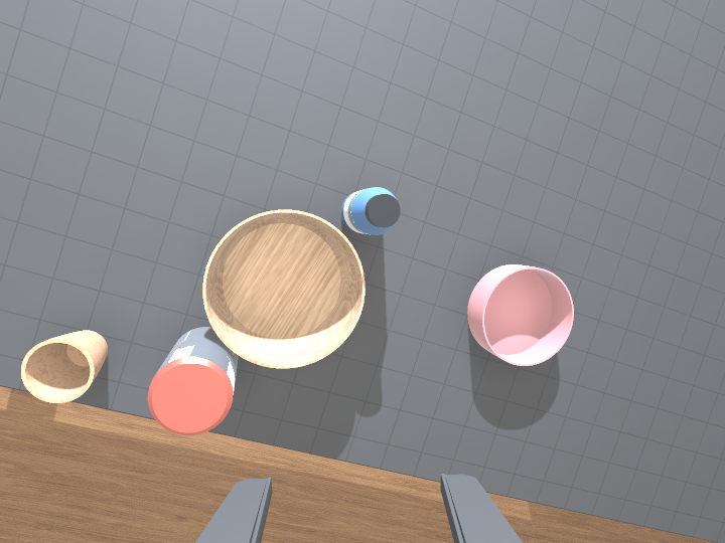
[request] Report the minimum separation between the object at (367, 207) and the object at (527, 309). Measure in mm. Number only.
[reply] 136
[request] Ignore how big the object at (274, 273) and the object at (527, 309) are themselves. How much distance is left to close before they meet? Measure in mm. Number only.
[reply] 140
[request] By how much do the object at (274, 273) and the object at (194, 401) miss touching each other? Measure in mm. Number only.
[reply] 4
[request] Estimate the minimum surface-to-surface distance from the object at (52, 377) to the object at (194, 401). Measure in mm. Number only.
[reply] 53
